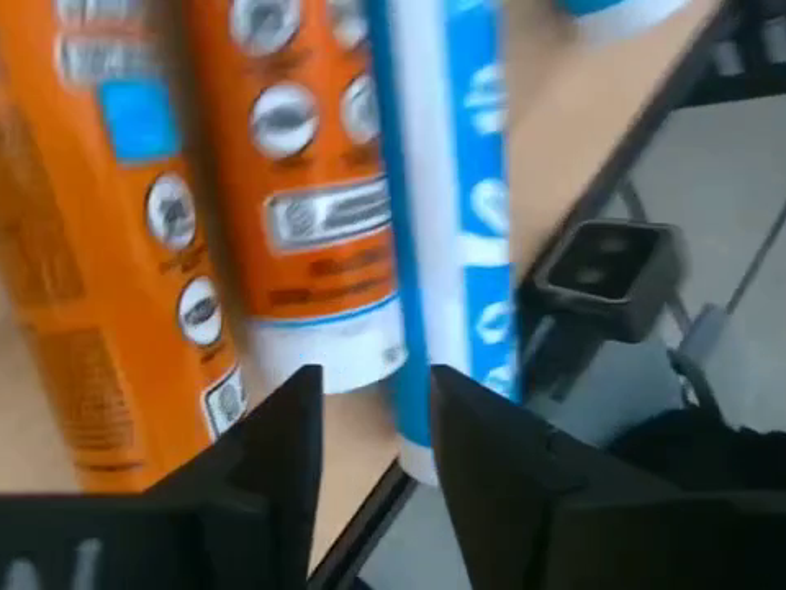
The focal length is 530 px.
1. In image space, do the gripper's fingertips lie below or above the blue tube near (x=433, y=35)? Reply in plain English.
In the picture, the gripper's fingertips are below the blue tube near (x=433, y=35).
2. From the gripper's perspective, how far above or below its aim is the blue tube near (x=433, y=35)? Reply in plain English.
Roughly 0.073m up.
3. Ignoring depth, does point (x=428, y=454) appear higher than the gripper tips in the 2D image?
No.
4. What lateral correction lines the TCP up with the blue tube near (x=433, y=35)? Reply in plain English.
For the blue tube near (x=433, y=35): 0.017m to the right.
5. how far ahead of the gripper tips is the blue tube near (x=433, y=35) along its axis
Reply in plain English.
I'd say 0.059m.
